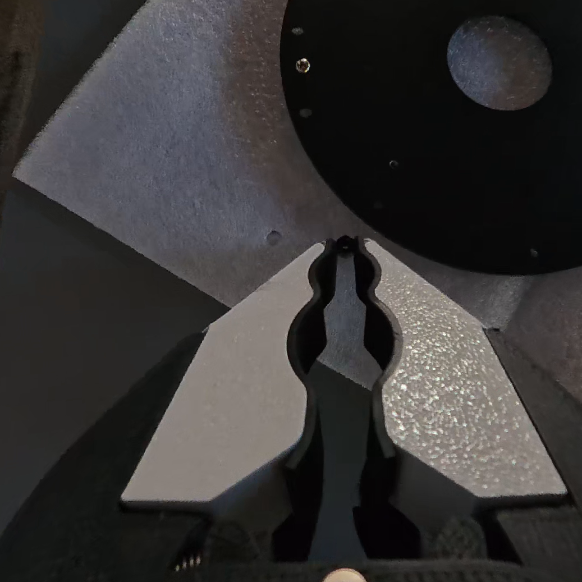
Of the spot at pixel (580, 192) and the spot at pixel (377, 395), the one farther from the camera is the spot at pixel (580, 192).
From the lens, the spot at pixel (97, 54) is about 18.0 cm away.
The z-distance from the camera to the spot at pixel (521, 110) is 15.1 cm.
The camera sees the black plate located at (544, 96) at a depth of 15.2 cm.
